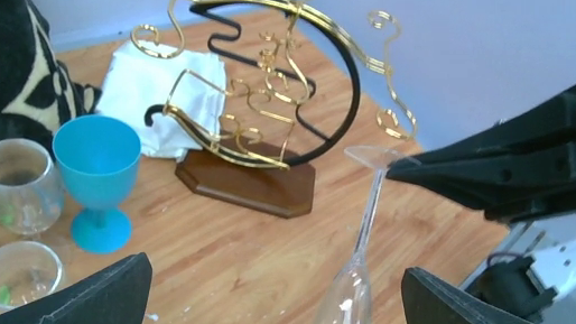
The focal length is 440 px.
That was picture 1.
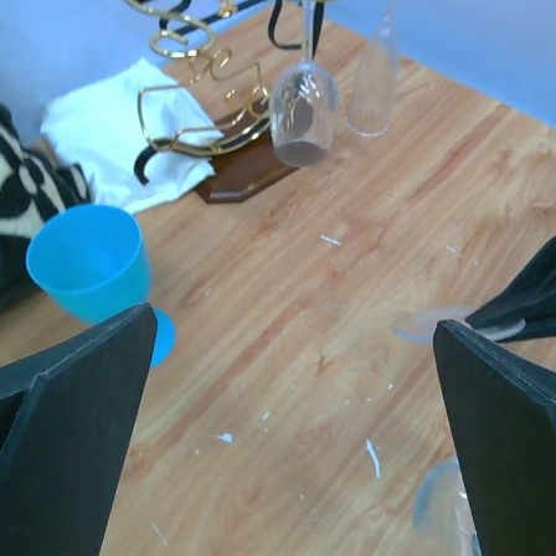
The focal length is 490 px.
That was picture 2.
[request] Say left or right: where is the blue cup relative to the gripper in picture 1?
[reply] Left.
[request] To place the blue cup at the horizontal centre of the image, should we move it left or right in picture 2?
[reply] Right.
